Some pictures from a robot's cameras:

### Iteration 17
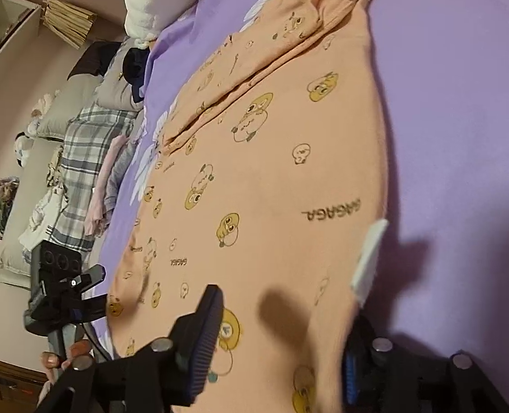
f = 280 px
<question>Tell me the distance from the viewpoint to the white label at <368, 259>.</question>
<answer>8.5 centimetres</answer>
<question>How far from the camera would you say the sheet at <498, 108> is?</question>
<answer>6.8 centimetres</answer>
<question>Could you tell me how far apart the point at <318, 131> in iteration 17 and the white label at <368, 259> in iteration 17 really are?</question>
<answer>7.9 centimetres</answer>
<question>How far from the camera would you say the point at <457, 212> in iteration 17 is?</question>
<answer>7.4 centimetres</answer>

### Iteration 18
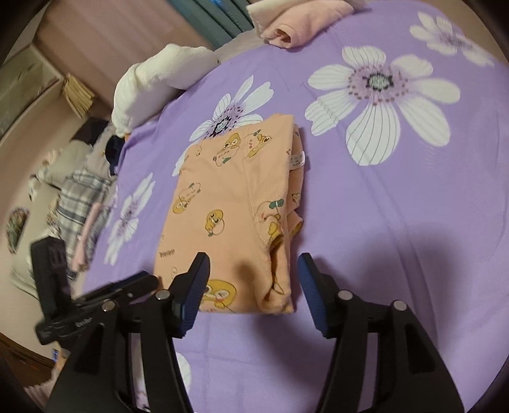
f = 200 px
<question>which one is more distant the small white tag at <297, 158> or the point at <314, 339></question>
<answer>the small white tag at <297, 158></answer>
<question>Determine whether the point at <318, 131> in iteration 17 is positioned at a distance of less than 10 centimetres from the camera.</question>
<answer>no</answer>
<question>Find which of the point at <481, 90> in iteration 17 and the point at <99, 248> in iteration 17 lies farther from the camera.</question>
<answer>the point at <99, 248> in iteration 17</answer>
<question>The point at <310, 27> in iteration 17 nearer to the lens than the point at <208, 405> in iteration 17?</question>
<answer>no</answer>
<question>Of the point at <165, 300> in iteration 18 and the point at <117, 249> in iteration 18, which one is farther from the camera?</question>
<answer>the point at <117, 249> in iteration 18</answer>
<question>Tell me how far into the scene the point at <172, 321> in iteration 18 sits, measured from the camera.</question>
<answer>6.6 centimetres</answer>
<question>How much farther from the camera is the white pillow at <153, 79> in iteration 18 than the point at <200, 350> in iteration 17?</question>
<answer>32.2 centimetres</answer>
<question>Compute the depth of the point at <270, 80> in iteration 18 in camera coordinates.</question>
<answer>32.0 centimetres</answer>
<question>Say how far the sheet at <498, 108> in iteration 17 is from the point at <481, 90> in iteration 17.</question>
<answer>1.2 centimetres</answer>
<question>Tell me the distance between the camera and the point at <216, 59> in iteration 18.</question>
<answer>45.0 centimetres</answer>
